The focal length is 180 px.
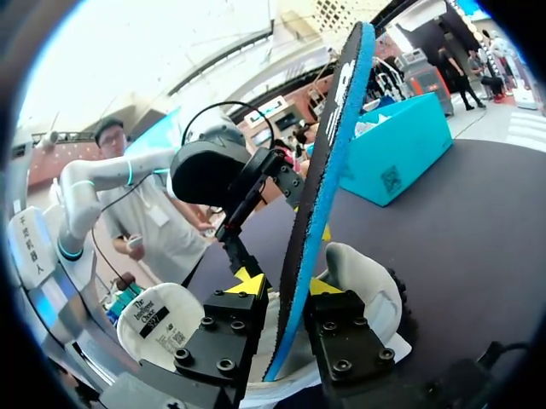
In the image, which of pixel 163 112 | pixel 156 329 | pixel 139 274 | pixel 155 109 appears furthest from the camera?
pixel 163 112

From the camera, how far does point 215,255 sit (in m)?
0.696

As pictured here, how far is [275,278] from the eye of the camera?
330 mm

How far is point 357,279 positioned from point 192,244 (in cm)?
88.5

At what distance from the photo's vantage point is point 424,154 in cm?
28.1

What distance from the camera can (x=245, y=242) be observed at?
609 millimetres

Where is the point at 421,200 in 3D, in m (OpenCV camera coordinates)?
(0.236, -0.016, 0.246)

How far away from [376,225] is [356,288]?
0.708ft

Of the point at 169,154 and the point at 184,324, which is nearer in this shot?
the point at 184,324

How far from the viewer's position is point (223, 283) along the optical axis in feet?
1.415

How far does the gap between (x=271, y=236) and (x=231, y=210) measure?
0.317 metres

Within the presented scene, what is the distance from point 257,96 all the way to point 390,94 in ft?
15.665

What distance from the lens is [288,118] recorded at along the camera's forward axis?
6.095 metres

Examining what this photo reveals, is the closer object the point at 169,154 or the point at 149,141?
the point at 169,154

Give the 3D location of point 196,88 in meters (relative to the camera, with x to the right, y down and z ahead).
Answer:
(-2.886, -3.976, 4.357)

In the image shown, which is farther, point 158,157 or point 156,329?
point 158,157

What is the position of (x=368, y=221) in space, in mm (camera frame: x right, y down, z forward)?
(152, 23, 304)

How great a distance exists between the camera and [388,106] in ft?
1.409

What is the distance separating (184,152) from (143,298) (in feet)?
0.450

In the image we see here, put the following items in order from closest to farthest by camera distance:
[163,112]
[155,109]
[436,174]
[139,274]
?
[436,174] → [139,274] → [155,109] → [163,112]

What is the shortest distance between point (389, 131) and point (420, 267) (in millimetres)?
233

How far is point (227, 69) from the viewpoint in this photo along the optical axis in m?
4.335

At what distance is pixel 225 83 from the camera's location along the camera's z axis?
4805 mm
